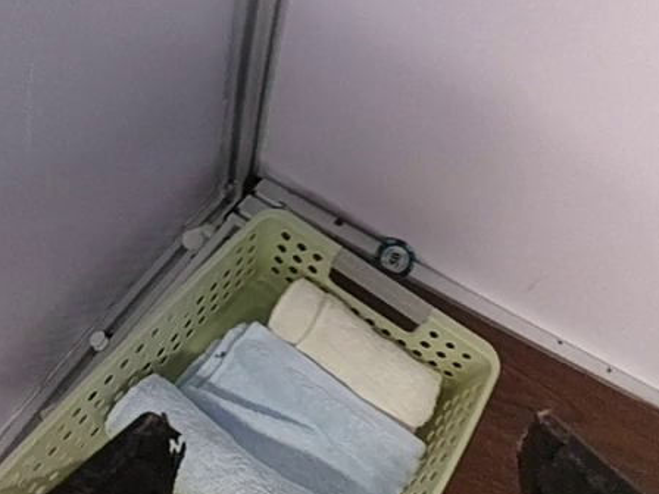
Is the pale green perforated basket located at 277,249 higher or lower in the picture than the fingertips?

In the picture, the pale green perforated basket located at 277,249 appears higher than the fingertips.

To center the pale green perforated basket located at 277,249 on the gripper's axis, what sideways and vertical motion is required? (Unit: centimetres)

To line the gripper up with the pale green perforated basket located at 277,249 in its own frame, it should move 5.3 centimetres left and 11.4 centimetres down.

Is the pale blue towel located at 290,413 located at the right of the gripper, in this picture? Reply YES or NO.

NO.

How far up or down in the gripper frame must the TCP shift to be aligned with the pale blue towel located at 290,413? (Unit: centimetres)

The gripper's vertical error to the pale blue towel located at 290,413, expressed in its own frame, is 19.1 centimetres down.

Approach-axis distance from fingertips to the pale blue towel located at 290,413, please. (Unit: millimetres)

I'd say 168 millimetres.

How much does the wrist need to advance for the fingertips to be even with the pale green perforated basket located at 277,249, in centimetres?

About 26.9 centimetres, forward only.

